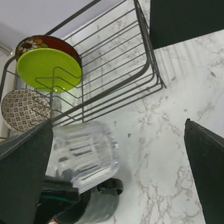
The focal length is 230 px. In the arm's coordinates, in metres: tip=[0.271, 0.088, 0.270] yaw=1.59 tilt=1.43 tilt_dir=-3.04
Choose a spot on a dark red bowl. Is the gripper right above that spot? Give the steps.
Dark red bowl: at (45, 44)
Where the gripper would land: (215, 184)
Gap right in the image ≈ -0.268 m
Gap up in the image ≈ 0.303 m
Image right, in the arm's axes = (cos(yaw), sin(yaw)) = (cos(1.59), sin(1.59)) = (-0.019, 1.000)
Image up, in the arm's axes = (-sin(yaw), cos(yaw)) = (-1.000, -0.019)
Move = gap right × image right + gap up × image up = -0.268 × (-0.019, 1.000) + 0.303 × (-1.000, -0.019) = (-0.298, -0.274) m
New position = tip + move = (0.271, 0.088) + (-0.298, -0.274) = (-0.027, -0.186) m
Distance to move = √((-0.298)² + (-0.274)²) = 0.405 m
Lined up (within 0.02 m)? 0.405 ≥ 0.02, so no
